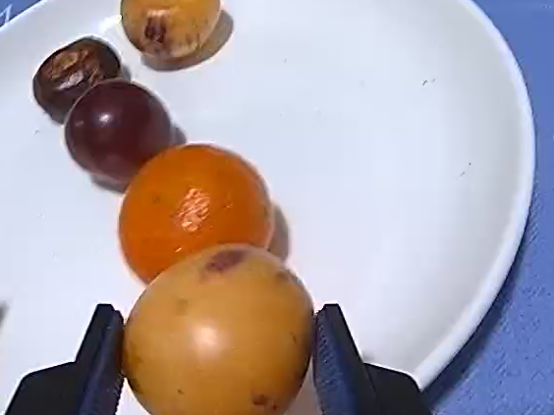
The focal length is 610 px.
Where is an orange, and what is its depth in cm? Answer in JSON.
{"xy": [193, 196], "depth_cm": 16.2}
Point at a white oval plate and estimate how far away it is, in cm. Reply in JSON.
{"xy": [361, 81], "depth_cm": 22.8}
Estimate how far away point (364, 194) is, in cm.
19.7
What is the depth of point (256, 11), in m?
0.270
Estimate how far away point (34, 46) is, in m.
0.288
